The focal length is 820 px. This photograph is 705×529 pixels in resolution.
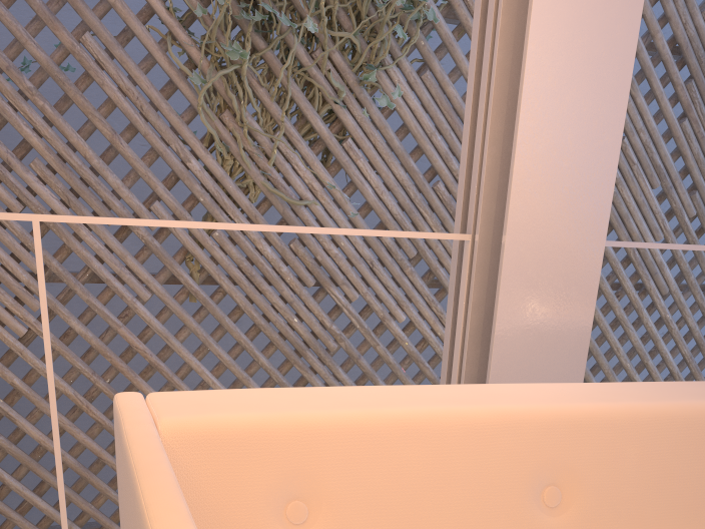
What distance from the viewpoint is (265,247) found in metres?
2.65

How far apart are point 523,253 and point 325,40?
1.64 meters

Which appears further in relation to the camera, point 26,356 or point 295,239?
point 295,239

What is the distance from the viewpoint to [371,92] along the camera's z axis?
9.27 ft

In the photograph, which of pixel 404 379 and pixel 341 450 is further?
pixel 404 379

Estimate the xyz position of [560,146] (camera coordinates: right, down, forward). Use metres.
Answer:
(0.26, -0.13, 1.15)

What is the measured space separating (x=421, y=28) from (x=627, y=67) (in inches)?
70.0

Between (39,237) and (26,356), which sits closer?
(39,237)

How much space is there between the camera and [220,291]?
2661 mm

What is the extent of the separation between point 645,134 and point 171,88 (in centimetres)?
163

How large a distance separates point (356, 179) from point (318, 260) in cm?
26

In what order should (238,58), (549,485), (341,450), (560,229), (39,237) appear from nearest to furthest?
(341,450), (549,485), (39,237), (560,229), (238,58)

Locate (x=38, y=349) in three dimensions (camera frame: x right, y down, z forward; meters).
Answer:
(-1.41, 0.36, 3.80)

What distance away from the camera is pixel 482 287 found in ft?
3.99

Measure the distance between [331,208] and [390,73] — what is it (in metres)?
0.41

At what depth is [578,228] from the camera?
117 centimetres

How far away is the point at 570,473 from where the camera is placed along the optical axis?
2.44 ft

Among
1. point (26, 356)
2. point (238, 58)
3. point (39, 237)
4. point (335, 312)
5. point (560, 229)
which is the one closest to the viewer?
point (39, 237)

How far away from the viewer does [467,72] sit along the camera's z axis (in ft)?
9.48

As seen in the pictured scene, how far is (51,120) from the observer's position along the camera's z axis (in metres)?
2.40

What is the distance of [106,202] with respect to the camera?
246cm

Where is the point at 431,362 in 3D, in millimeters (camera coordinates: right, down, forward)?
(278, 332, 2990)

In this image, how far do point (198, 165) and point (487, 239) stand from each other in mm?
1495
